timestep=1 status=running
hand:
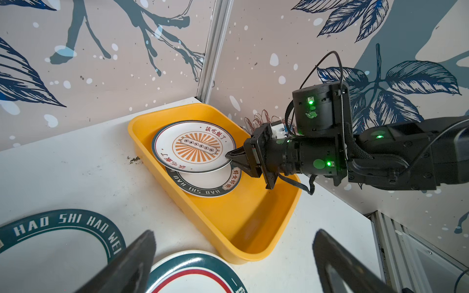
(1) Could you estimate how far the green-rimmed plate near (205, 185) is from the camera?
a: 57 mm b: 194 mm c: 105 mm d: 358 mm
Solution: d
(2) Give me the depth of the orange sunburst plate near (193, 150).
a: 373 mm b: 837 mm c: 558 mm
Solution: a
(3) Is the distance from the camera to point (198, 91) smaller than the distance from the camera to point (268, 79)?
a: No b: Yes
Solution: a
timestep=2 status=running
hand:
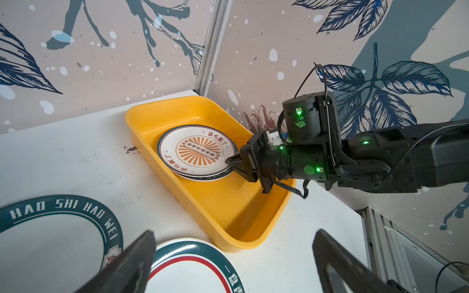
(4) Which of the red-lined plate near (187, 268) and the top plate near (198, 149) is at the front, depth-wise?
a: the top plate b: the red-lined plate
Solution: b
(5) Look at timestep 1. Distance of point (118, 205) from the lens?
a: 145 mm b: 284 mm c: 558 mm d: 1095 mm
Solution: b
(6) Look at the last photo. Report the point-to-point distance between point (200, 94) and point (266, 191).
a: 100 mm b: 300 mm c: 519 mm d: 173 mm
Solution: c
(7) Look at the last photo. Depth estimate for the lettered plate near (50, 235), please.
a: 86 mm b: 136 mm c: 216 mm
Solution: c
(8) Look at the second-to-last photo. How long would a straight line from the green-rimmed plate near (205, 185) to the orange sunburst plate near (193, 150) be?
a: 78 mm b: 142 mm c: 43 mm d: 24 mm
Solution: a
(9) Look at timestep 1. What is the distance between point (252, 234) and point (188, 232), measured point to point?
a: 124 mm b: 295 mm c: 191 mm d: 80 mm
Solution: a
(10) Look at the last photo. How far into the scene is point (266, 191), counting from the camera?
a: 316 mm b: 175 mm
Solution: a
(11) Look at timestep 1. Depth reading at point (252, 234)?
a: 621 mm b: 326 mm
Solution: b
